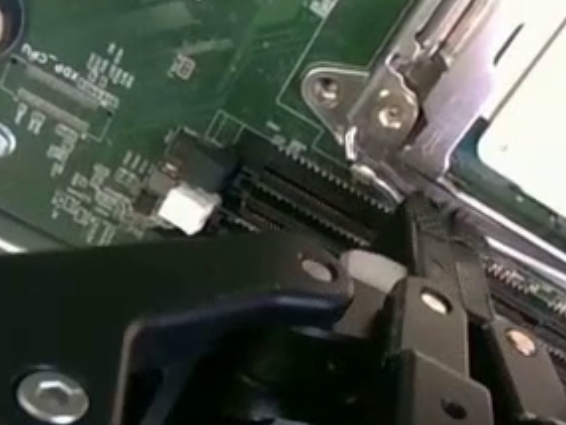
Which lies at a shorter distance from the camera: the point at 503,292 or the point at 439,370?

the point at 439,370

